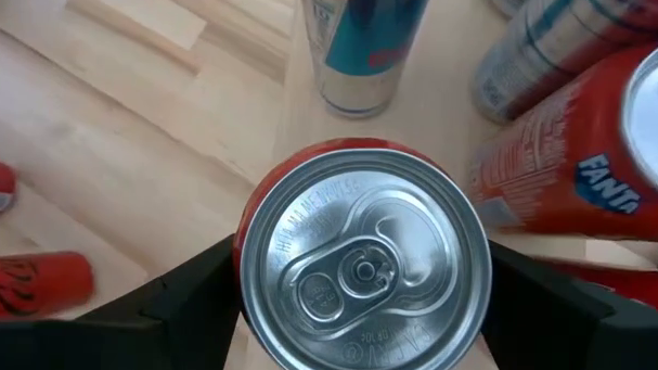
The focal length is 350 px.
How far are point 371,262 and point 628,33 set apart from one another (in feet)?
0.373

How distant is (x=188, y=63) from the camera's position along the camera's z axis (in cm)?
40.3

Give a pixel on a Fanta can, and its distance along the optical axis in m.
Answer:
[570, 151], 0.111 m

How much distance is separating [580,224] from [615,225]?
11 millimetres

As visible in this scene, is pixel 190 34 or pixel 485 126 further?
pixel 190 34

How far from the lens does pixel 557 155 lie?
117 mm

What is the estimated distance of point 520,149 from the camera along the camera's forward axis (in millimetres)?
144

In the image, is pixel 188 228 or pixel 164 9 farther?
pixel 164 9

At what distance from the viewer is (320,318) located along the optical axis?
0.075 m

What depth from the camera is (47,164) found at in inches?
15.71

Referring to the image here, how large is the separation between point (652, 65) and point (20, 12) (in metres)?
0.607

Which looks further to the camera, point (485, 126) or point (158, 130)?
point (158, 130)

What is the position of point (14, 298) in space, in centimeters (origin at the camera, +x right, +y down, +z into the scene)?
(-26.0, 9.4, 28.3)

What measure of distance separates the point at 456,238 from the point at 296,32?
0.206 metres

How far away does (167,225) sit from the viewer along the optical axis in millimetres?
379

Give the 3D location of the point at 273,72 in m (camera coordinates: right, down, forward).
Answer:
(-0.062, -0.126, 0.394)

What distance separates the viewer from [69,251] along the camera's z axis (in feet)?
1.252

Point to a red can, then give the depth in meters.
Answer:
(365, 258), 0.076 meters

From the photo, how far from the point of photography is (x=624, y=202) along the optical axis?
0.102 meters
